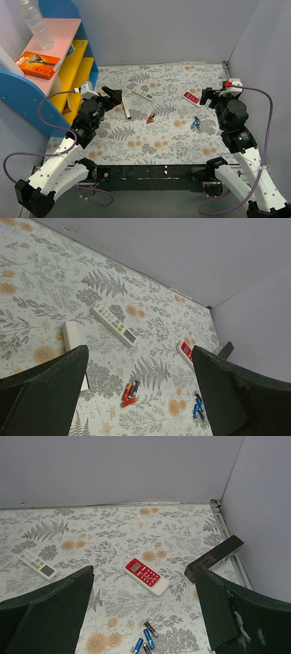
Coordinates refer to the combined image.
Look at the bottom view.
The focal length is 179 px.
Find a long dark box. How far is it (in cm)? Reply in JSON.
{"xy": [213, 558], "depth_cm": 47.7}
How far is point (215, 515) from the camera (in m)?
0.656
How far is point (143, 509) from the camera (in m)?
0.669
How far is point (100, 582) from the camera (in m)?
0.488
